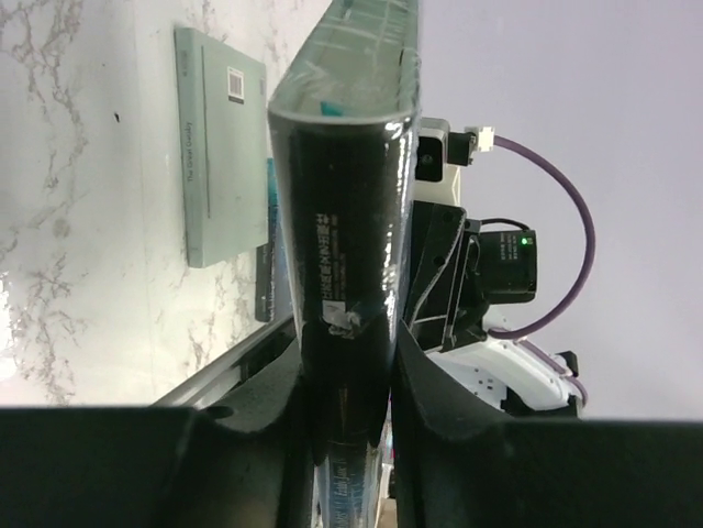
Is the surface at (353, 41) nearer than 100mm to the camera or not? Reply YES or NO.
YES
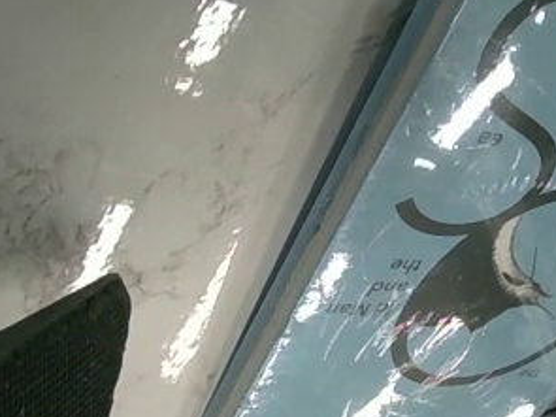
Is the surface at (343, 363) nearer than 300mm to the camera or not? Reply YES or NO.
YES
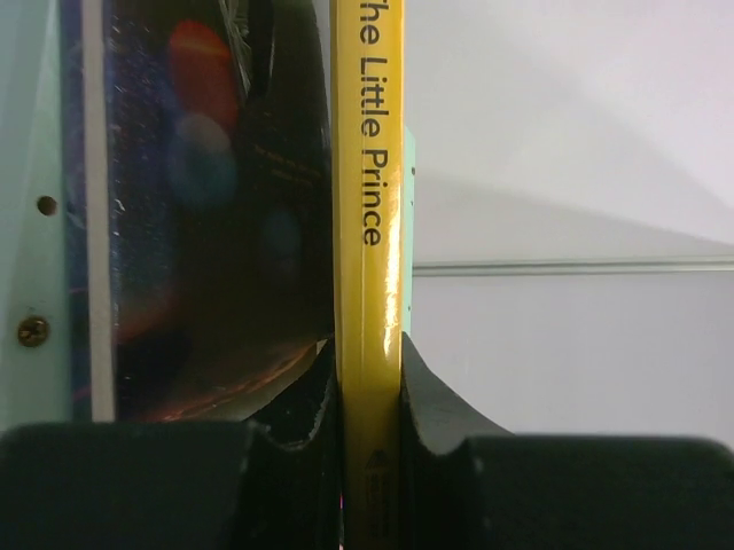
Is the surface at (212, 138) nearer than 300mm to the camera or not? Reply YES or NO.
YES
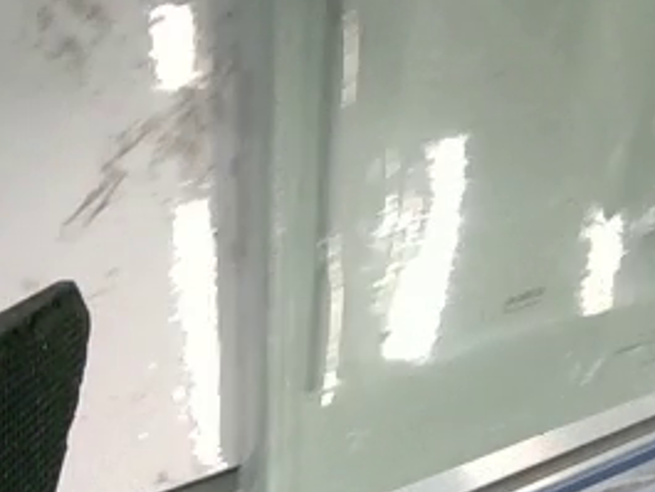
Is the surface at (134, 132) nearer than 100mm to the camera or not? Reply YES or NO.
NO
